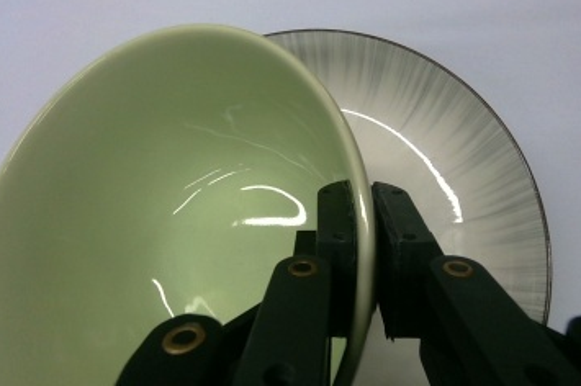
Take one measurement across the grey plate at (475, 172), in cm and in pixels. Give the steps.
Real size: about 12.3 cm
Edges: (311, 29), (549, 256)
Size in pixels = sqrt((549 - 311)^2 + (256 - 29)^2) = 329 px
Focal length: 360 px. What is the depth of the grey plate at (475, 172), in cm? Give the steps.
Distance from the camera = focal length * real size / size in pixels = 360 * 12.3 / 329 = 13.5 cm
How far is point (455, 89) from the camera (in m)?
0.14
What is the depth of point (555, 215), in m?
0.14
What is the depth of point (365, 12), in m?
0.19
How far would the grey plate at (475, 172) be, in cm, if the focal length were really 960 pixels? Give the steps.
Distance from the camera = focal length * real size / size in pixels = 960 * 12.3 / 329 = 35.9 cm
